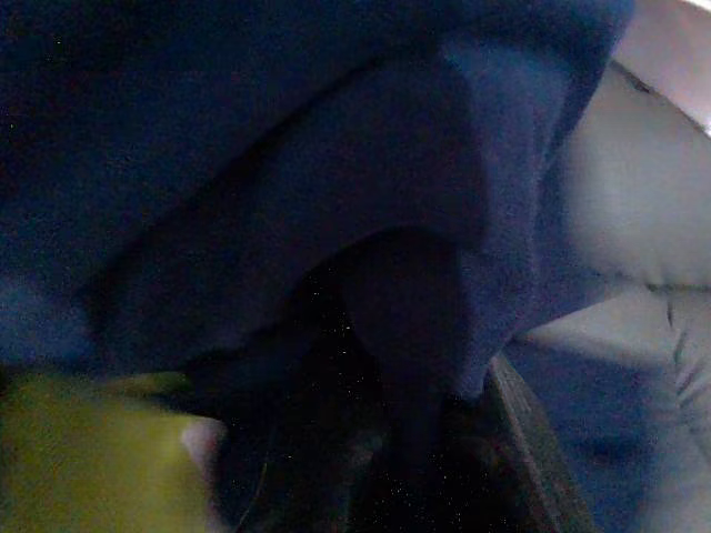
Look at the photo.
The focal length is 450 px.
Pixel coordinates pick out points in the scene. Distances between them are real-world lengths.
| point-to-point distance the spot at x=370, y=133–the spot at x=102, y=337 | 5.8 centimeters |
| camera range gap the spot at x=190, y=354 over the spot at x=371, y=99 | 2.3 centimeters |
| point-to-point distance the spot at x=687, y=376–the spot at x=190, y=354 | 57.1 centimeters |
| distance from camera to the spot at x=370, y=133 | 5.5 centimeters |
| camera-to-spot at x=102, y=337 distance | 7.7 centimeters |
